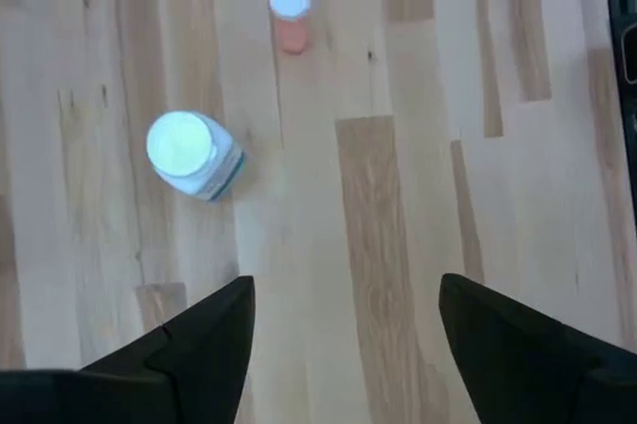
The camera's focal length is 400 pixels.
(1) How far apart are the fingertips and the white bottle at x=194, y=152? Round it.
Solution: ~16 cm
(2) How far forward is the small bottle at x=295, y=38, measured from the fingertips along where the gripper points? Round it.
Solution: ~23 cm
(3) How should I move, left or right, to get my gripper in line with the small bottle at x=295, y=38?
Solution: left
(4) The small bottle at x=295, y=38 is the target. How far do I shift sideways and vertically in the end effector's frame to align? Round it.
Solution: 2 cm left and 9 cm up
